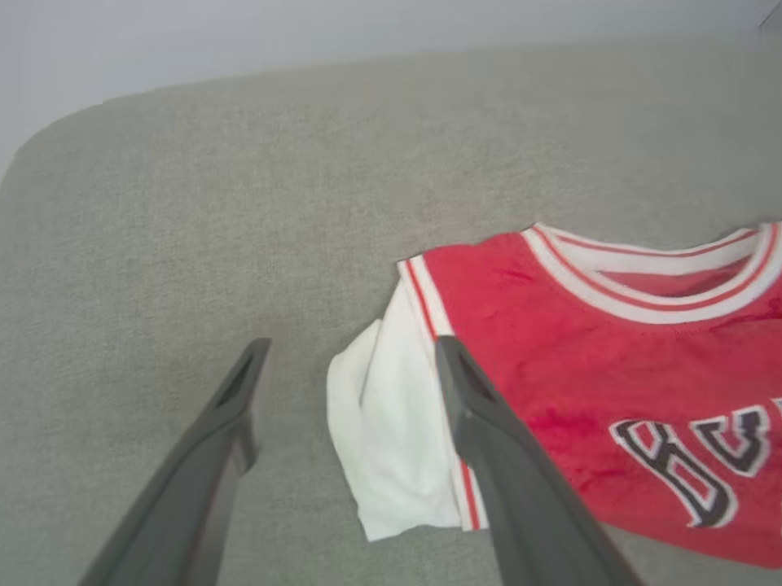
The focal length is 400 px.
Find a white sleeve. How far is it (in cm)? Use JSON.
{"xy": [386, 417], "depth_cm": 20.3}
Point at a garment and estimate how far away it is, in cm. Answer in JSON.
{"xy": [683, 365], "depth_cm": 20.1}
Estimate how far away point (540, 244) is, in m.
0.238
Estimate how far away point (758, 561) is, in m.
0.169
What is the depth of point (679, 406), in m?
0.191
